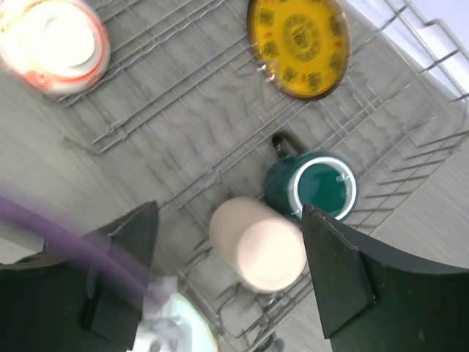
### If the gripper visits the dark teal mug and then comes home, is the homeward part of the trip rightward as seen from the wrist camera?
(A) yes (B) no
(B)

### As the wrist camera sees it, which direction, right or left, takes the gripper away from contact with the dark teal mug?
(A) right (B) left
(B)

